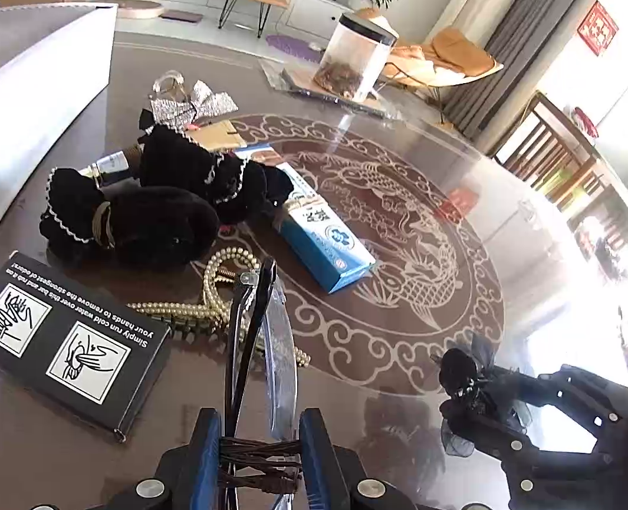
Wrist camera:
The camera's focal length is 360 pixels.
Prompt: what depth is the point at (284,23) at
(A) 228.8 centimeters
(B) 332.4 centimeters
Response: A

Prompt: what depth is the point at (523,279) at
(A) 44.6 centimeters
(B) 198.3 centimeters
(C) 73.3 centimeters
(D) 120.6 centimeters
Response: A

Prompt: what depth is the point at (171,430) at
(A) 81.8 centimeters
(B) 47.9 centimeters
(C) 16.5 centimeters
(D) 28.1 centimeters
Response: C

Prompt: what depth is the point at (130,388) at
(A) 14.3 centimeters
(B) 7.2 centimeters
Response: A

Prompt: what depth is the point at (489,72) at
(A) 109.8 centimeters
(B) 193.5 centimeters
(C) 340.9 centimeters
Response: B

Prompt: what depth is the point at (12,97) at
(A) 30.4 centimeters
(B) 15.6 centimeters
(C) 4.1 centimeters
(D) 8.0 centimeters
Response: B

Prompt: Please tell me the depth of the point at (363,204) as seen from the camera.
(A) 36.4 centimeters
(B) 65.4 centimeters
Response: A

